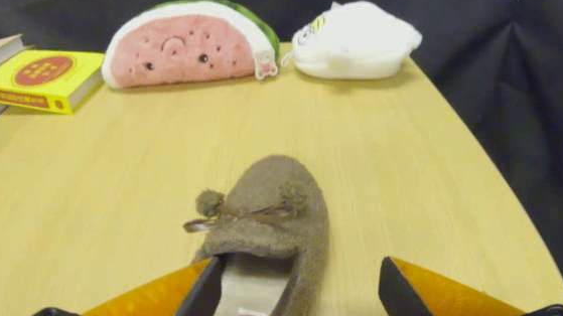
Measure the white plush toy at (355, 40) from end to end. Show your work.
Real span ≈ 20.4 cm
Opposite edges: (292, 40), (421, 40)
Span in the image = 421 - 292 = 129 px
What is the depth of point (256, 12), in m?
0.760
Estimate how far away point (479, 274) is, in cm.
20.6
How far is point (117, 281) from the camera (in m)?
0.207
